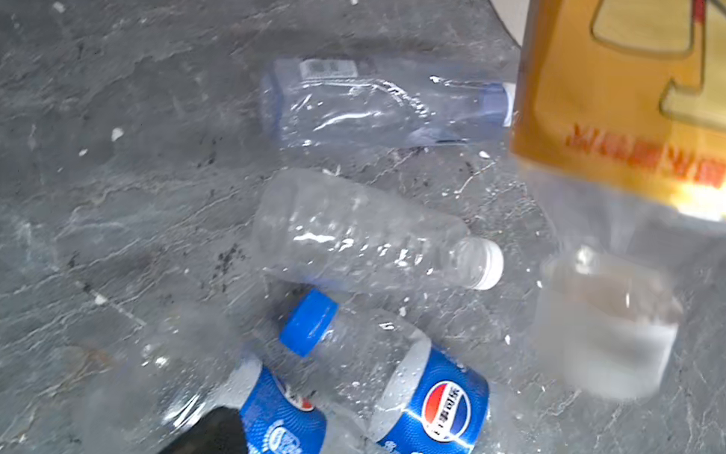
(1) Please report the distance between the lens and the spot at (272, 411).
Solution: 24.7 cm, roughly.
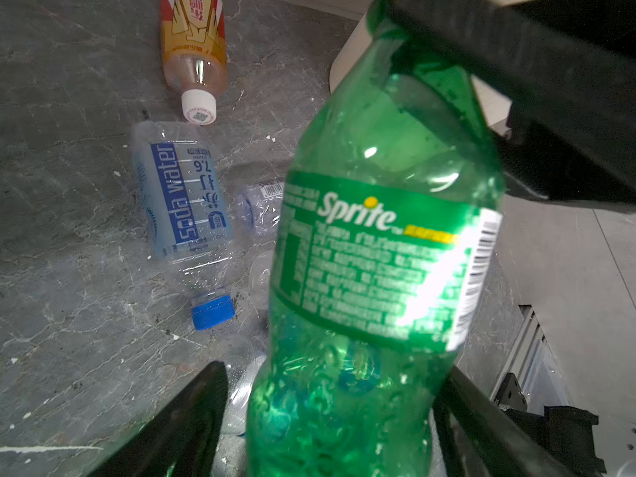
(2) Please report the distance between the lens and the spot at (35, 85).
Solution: 22.5 cm, roughly.
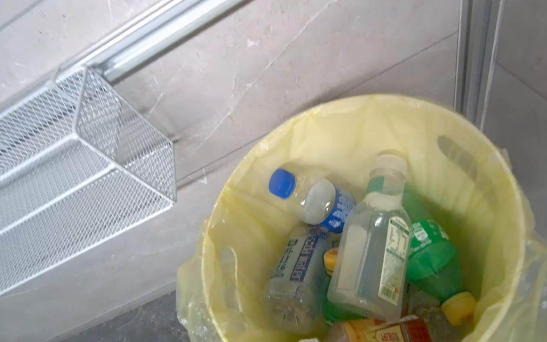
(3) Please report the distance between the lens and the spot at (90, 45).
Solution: 34.7 cm, roughly.
